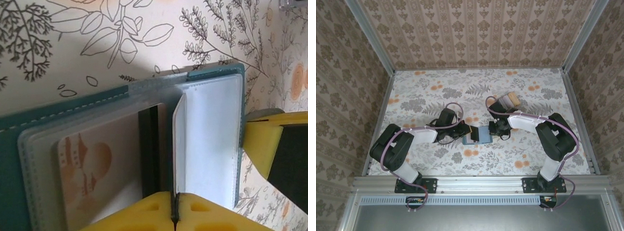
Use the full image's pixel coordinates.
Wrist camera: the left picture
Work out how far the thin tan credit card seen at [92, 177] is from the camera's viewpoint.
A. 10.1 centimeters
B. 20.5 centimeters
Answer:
A. 10.1 centimeters
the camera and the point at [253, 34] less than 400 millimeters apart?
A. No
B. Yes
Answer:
B. Yes
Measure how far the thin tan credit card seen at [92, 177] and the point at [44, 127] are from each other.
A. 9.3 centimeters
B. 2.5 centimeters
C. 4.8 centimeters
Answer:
B. 2.5 centimeters
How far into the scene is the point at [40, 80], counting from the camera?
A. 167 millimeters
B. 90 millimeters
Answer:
B. 90 millimeters
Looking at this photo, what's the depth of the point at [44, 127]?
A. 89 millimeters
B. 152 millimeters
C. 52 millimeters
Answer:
A. 89 millimeters
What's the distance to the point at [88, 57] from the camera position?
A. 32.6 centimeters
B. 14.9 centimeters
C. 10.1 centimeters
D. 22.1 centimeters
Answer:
C. 10.1 centimeters
